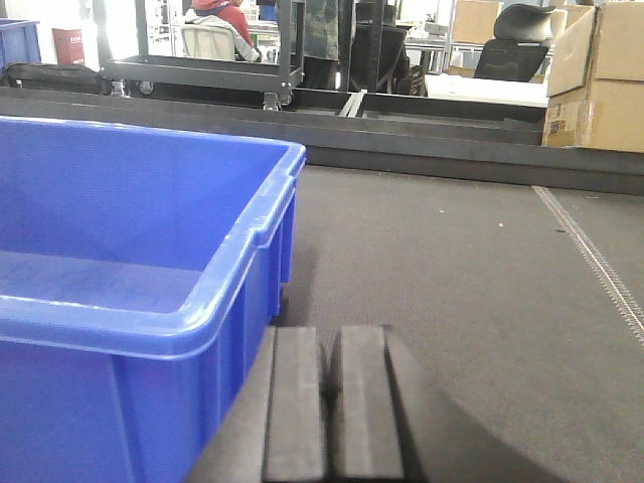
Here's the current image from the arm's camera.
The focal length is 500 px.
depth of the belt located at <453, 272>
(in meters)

0.645 m

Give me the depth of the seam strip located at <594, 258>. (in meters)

0.705 m

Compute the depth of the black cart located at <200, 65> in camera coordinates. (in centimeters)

196.1 cm

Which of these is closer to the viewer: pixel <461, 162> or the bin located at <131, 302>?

The bin located at <131, 302>

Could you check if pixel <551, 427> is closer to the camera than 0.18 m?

No

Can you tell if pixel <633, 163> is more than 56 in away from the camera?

No

